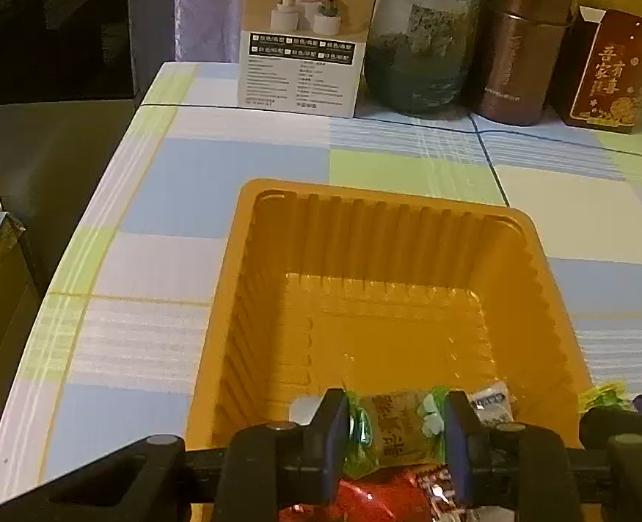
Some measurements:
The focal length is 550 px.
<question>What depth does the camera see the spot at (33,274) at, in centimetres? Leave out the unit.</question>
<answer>100.8</answer>
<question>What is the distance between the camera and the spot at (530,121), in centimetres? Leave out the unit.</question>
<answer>63.1</answer>
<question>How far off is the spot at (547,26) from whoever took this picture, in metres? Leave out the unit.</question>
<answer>0.552</answer>
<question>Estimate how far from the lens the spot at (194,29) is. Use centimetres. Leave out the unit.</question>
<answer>148.4</answer>
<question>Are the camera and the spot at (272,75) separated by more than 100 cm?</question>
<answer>nope</answer>
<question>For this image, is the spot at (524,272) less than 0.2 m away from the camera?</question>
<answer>nope</answer>
